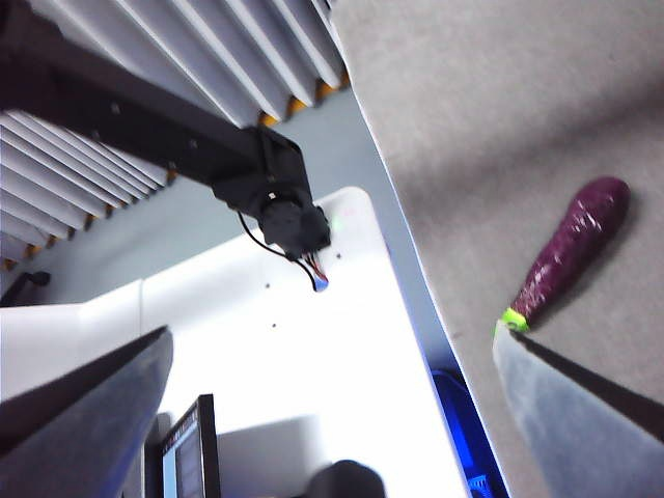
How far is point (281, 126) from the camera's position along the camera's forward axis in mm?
1778

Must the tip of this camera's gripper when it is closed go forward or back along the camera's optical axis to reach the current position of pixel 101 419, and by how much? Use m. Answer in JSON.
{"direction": "back", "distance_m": 0.041}

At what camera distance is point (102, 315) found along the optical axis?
0.626m

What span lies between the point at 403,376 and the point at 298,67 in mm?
1402

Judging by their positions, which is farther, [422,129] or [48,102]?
[422,129]

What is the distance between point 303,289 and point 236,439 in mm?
165

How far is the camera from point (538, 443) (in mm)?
111

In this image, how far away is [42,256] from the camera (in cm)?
205.9

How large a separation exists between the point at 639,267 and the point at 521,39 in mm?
289

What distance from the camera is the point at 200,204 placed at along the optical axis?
1.759 meters

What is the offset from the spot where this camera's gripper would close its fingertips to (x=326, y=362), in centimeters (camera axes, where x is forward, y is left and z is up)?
(33.2, 1.4, -8.9)

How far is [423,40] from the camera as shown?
0.589m

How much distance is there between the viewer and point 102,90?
1.037 feet

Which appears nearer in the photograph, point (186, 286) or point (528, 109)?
point (528, 109)

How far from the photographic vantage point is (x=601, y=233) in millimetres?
386

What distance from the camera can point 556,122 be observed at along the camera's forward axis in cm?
47.1

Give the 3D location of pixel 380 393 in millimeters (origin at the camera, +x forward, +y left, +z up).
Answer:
(432, -37, -135)

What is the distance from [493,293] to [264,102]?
4.713 ft

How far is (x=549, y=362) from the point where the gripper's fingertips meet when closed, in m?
0.055

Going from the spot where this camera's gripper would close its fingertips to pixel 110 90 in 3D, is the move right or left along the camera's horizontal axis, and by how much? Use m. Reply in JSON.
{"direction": "left", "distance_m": 0.155}

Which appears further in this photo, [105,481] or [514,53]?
[514,53]

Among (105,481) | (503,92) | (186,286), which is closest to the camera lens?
(105,481)

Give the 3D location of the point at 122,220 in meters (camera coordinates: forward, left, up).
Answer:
(1.919, 0.887, 0.110)

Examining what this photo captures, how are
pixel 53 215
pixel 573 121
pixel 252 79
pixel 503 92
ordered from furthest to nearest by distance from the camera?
pixel 53 215 > pixel 252 79 > pixel 503 92 > pixel 573 121

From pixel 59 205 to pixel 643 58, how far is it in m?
1.989

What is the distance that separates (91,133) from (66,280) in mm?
1843

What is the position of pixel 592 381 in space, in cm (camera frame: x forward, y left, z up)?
(9.9, -5.3, -2.8)
